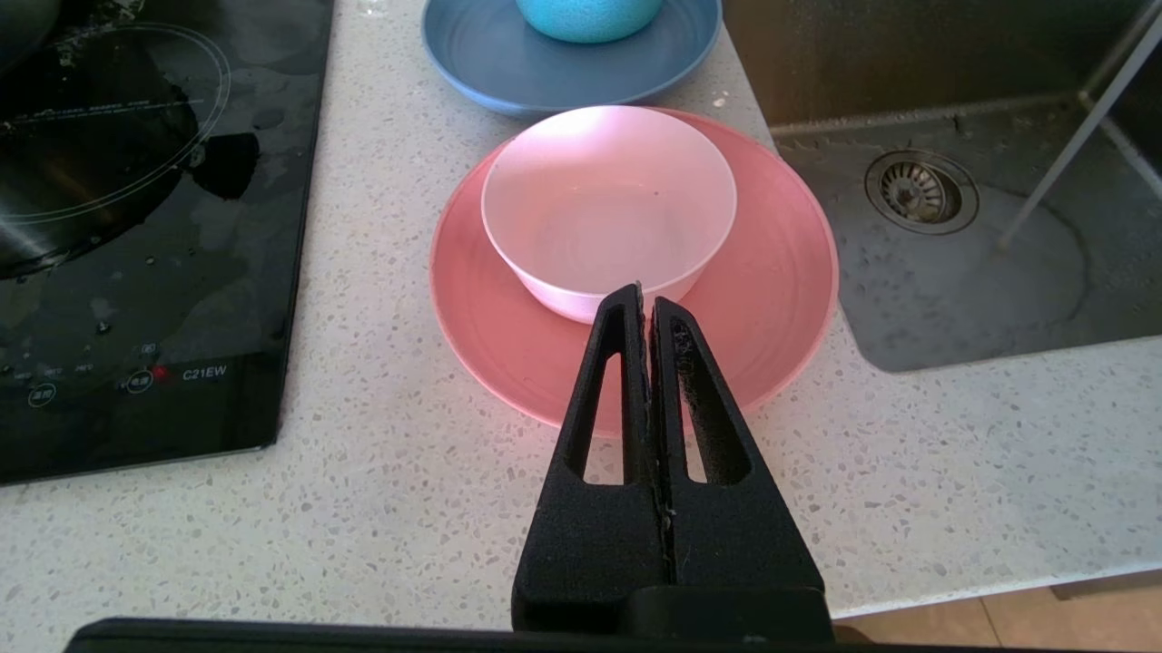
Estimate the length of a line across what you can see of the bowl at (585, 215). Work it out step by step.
True size ~ 11.4 cm
Opposite edges: (490, 238), (733, 180)
Size in pixels = sqrt((733 - 490)**2 + (238 - 180)**2) = 250 px
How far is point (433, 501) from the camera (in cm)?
24.7
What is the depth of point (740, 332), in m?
0.262
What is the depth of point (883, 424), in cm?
26.2
